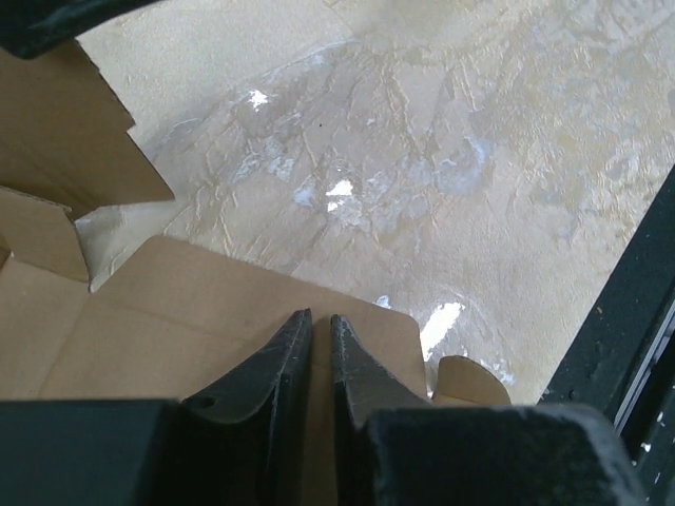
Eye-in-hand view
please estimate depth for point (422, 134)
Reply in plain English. 0.183 m, roughly.
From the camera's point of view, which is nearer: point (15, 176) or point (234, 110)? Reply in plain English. I'd say point (15, 176).
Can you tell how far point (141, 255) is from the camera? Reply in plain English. Approximately 0.152 m.
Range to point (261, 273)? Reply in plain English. Roughly 0.157 m.
